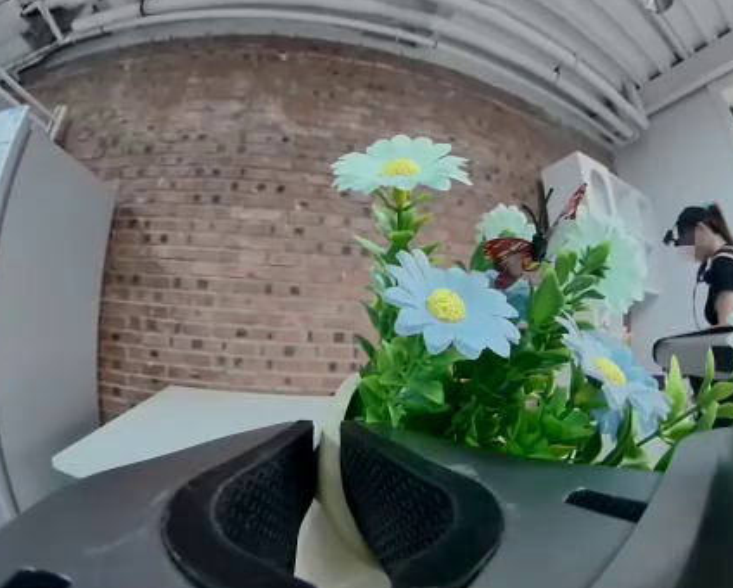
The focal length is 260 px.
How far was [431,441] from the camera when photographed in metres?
0.085

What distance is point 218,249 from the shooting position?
893 millimetres

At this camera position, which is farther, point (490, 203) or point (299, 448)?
point (490, 203)

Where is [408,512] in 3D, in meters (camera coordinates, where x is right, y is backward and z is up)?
(0.015, -0.064, -0.063)

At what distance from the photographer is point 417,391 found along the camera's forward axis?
0.113 m

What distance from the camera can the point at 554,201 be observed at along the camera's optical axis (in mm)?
1283

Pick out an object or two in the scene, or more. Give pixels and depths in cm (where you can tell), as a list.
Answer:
- flower pot [334,516]: 8.5 cm
- blooms [488,331]

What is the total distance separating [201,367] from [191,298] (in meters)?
0.273

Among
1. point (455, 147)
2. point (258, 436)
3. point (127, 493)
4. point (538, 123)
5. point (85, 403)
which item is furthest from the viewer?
point (538, 123)

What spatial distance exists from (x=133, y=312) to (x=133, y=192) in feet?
1.679

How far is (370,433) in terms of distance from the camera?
0.298ft

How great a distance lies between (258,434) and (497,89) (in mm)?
2081

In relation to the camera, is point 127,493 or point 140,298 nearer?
point 127,493

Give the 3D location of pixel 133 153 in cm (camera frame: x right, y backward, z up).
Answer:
(-98.9, -78.6, 63.8)

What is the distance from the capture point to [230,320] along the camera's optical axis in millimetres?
895

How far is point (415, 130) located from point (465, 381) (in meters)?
1.357

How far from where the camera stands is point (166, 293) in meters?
0.823

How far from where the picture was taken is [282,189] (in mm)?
976
